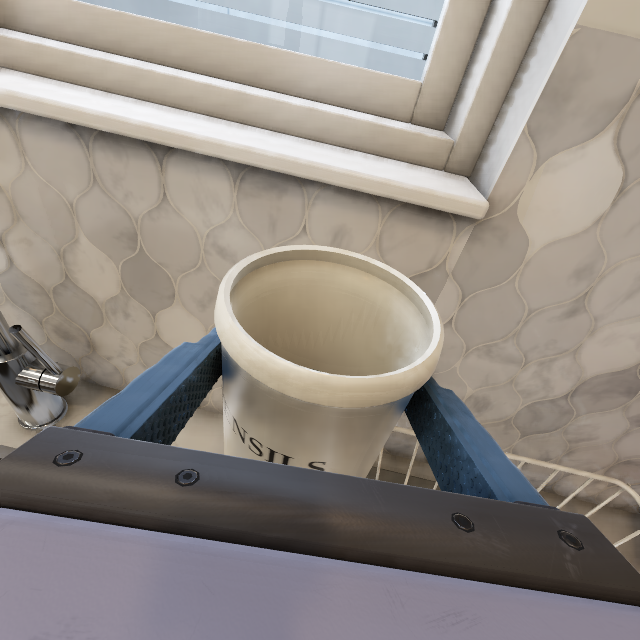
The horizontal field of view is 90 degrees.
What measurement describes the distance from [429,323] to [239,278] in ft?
0.328

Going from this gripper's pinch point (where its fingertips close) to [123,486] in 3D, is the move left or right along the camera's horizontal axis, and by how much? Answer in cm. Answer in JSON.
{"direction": "left", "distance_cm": 3.6}

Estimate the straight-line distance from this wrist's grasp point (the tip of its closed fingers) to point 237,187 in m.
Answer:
0.165

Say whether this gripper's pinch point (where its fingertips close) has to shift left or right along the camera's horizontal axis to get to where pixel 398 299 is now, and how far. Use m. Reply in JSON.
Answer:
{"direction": "right", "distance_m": 0.048}

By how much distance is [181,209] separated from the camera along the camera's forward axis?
290 millimetres

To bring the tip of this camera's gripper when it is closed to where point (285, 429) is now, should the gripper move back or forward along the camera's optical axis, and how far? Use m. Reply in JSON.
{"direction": "back", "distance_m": 0.071}

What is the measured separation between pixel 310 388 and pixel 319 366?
14.0cm

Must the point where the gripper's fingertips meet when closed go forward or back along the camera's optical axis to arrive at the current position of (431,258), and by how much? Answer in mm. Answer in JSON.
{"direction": "forward", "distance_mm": 76}

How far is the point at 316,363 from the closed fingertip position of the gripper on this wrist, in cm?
4.6

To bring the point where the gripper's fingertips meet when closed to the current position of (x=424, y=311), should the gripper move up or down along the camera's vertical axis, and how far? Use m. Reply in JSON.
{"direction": "up", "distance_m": 0.027}

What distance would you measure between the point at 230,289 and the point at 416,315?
9.9cm

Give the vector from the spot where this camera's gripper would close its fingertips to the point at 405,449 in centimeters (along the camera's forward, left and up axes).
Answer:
(25.7, -12.6, -16.6)

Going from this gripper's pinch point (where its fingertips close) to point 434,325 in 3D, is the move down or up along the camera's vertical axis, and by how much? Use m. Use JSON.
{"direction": "up", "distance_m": 0.020}

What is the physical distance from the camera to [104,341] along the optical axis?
41.7 centimetres

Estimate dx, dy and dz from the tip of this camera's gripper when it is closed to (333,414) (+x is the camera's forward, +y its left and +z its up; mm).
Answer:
(-81, -7, -14)

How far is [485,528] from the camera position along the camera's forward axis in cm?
6.7

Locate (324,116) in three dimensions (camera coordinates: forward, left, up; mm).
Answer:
(283, -4, 181)

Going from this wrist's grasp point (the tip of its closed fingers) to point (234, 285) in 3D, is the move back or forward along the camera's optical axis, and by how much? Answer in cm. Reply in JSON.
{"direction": "back", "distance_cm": 4.5}

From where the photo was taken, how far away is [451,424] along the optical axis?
0.425 feet

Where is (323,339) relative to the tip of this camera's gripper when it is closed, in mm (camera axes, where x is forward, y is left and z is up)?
(29, -4, 9)
